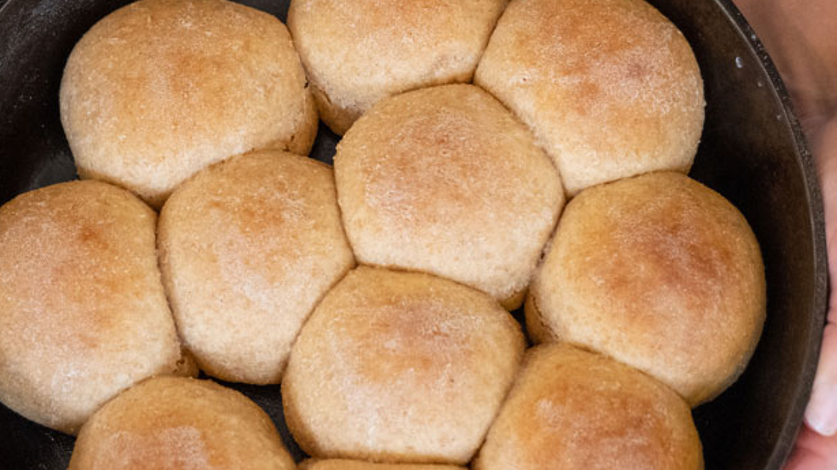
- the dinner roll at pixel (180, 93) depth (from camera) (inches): 24
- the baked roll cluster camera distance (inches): 23
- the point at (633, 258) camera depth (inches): 23
